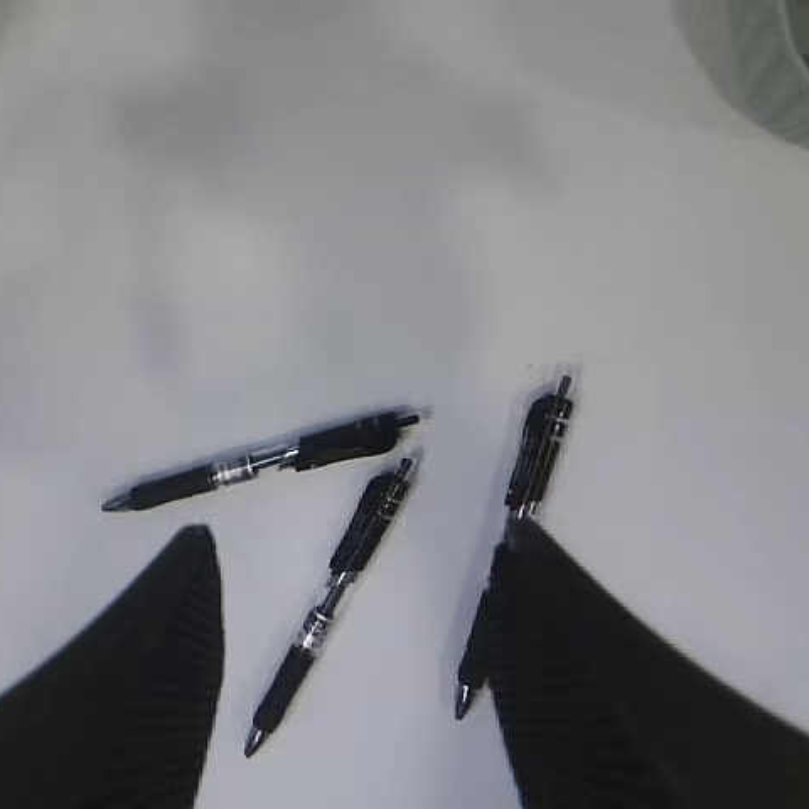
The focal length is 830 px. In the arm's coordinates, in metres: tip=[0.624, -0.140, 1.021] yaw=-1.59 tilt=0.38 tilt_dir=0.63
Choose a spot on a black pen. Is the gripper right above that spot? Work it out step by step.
Black pen: at (550, 413)
Where the gripper would land: (468, 365)
Gap right in the picture ≈ 0.033 m
Gap up in the picture ≈ -0.017 m
Picture right, in the arm's axes = (cos(yaw), sin(yaw)) = (cos(-1.59), sin(-1.59)) = (-0.019, -1.000)
Picture up, in the arm's axes = (-sin(yaw), cos(yaw)) = (1.000, -0.019)
Move = gap right × picture right + gap up × picture up = 0.033 × (-0.019, -1.000) + (-0.017) × (1.000, -0.019) = (-0.018, -0.033) m
Target = tip + move = (0.624, -0.140) + (-0.018, -0.033) = (0.606, -0.173) m
Distance to move = √((-0.018)² + (-0.033)²) = 0.038 m
Lined up (within 0.02 m)? 0.038 ≥ 0.02, so no
